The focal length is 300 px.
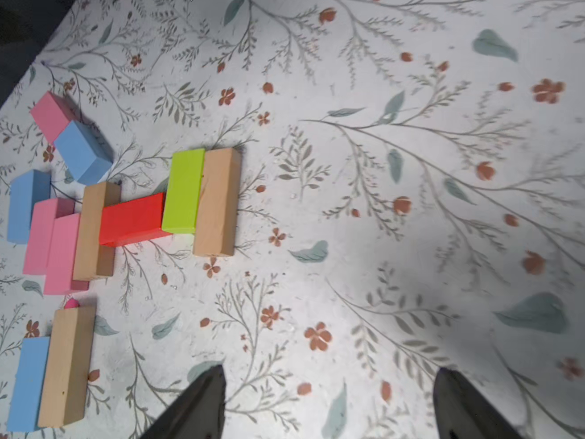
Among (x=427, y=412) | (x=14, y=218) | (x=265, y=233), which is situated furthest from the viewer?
(x=14, y=218)

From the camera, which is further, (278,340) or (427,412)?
(278,340)

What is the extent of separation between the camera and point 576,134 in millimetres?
152

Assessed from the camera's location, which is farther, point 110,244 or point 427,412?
point 110,244

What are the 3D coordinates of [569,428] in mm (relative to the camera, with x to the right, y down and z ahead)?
(133, 94, 127)

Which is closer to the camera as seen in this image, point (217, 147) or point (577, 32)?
point (577, 32)

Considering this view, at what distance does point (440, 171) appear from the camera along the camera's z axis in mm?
178

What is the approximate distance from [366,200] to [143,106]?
0.763ft

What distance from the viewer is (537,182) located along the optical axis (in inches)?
6.09

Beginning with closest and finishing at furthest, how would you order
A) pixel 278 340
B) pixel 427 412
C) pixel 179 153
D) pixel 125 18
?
pixel 427 412 → pixel 278 340 → pixel 179 153 → pixel 125 18

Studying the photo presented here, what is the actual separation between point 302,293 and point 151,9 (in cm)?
32.5

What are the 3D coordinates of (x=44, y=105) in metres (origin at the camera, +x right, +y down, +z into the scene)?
(-0.244, -0.107, 0.337)

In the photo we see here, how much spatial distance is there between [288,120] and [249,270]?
10.9 centimetres

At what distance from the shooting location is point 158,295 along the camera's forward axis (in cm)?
24.3

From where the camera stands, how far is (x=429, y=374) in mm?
156

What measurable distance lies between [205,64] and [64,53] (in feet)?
0.68

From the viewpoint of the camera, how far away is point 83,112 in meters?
0.34

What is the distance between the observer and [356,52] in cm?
22.4

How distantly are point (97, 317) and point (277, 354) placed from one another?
158 mm

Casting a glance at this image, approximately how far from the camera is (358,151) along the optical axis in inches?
8.04

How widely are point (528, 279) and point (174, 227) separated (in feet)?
0.76

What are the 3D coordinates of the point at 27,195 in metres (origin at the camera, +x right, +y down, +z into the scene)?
(-0.238, -0.020, 0.310)

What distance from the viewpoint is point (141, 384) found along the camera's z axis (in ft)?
0.75
